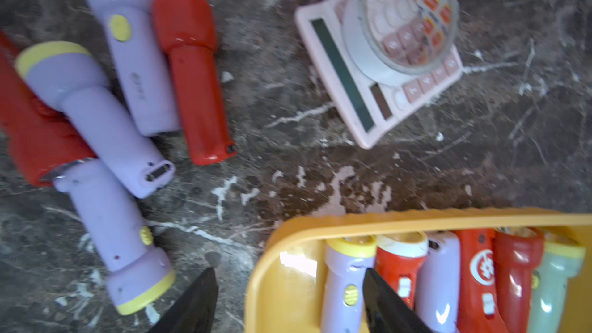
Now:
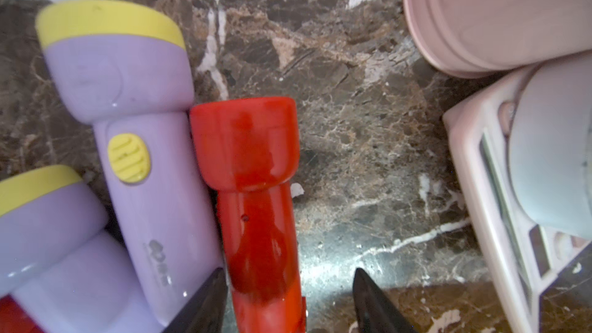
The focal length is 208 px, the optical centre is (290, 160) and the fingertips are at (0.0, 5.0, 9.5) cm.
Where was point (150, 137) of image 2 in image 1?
[130, 19]
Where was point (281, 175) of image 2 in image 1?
[203, 41]
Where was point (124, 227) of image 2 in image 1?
[119, 67]
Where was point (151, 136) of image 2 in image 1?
[131, 18]
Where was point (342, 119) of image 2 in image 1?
[253, 29]
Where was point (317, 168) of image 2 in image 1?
[239, 61]
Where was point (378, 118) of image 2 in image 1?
[276, 28]
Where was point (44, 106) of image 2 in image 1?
[75, 25]
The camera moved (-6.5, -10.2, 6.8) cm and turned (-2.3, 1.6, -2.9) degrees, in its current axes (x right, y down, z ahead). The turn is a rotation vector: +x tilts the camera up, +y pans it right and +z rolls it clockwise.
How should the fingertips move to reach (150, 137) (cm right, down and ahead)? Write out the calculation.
In image 1: (130, 19)
Lens distortion: small, but non-square pixels can throw off triangulation
Depth by eye ≈ 7.6 cm
Right of the camera = (x - centre x) · depth / focal length = (150 - 290) · 7.6 / 208 = -5.1 cm
Down from the camera = (y - centre y) · depth / focal length = (137 - 160) · 7.6 / 208 = -0.8 cm
Offset = (right, down, depth) - fingertips = (-5.1, -0.8, 7.6) - (0.0, 5.0, 9.5) = (-5.1, -5.8, -1.9) cm
Between the fingers? no
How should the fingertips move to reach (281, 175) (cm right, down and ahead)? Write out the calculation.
In image 1: (203, 41)
Lens distortion: small, but non-square pixels can throw off triangulation
Depth by eye ≈ 8.2 cm
Right of the camera = (x - centre x) · depth / focal length = (281 - 290) · 8.2 / 208 = -0.4 cm
Down from the camera = (y - centre y) · depth / focal length = (175 - 160) · 8.2 / 208 = 0.6 cm
Offset = (right, down, depth) - fingertips = (-0.4, 0.6, 8.2) - (0.0, 5.0, 9.5) = (-0.4, -4.4, -1.3) cm
Between the fingers? no
